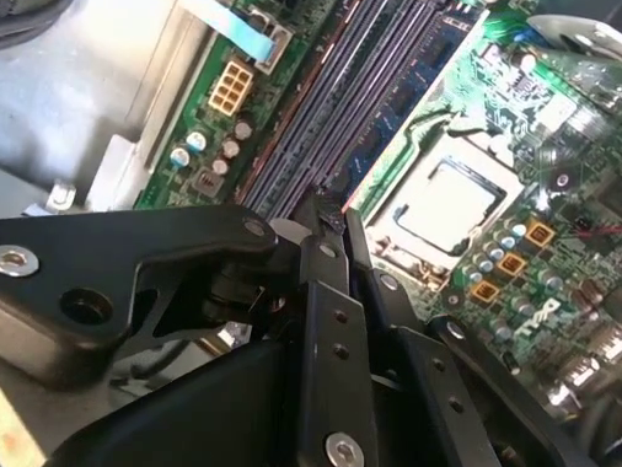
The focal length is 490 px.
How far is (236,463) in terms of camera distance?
62 mm

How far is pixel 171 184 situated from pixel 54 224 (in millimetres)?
139

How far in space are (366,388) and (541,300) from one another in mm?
201

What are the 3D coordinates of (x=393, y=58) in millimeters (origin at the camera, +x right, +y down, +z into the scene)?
(32, -67, 187)

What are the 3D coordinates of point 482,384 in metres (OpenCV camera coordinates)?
(0.036, 0.032, 0.102)

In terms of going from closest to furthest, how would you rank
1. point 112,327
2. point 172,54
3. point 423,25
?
point 112,327, point 423,25, point 172,54

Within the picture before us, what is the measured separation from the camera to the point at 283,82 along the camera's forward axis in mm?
191

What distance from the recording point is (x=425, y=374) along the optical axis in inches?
3.44

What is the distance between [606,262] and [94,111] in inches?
9.88

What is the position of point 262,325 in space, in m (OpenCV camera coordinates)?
(-0.011, 0.021, 0.110)

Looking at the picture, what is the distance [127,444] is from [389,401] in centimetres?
4.7

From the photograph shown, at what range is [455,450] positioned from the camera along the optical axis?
71 millimetres

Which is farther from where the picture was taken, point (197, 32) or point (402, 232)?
point (402, 232)

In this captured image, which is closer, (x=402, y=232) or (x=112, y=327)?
(x=112, y=327)

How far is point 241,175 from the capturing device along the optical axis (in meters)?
0.204

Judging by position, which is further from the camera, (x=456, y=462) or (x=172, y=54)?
(x=172, y=54)

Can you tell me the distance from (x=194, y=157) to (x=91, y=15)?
0.070 m

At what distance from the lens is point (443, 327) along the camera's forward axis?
0.372 feet

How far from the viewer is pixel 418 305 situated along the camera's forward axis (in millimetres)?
247

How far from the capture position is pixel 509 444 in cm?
9.3

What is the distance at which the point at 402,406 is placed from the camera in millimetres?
86

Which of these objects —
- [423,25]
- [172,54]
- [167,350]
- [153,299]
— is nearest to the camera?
[153,299]
